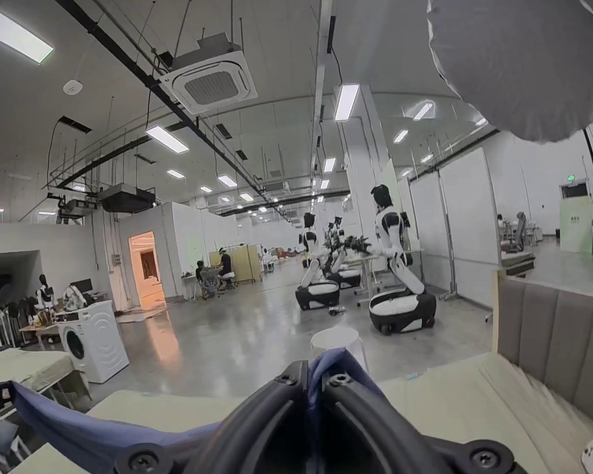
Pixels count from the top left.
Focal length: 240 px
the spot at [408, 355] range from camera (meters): 1.70
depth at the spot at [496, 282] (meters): 0.75
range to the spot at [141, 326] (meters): 4.26
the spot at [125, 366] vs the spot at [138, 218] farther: spot at [138, 218]
